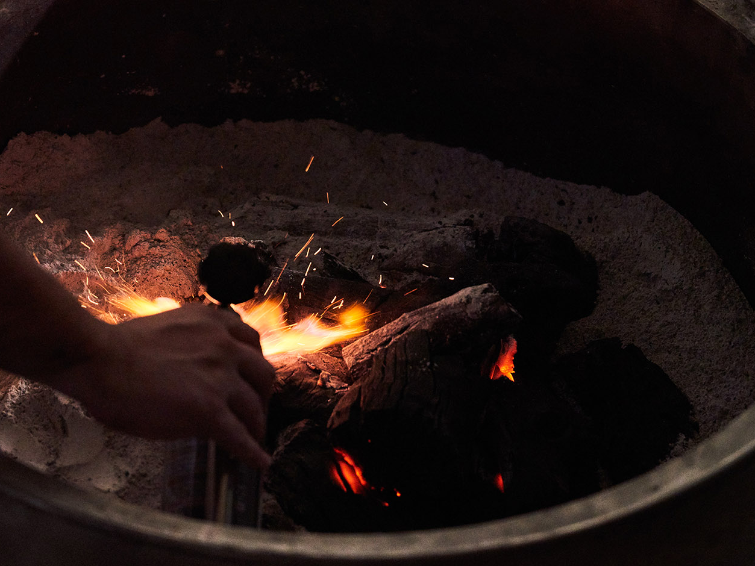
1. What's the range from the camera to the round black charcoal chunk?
0.913m
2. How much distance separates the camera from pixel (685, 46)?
1.057m
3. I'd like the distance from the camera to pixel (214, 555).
0.697m
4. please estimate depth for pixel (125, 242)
1.134m
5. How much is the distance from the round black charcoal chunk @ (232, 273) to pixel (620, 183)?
0.402m
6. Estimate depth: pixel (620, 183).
1.170m
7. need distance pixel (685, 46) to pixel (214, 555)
0.576m
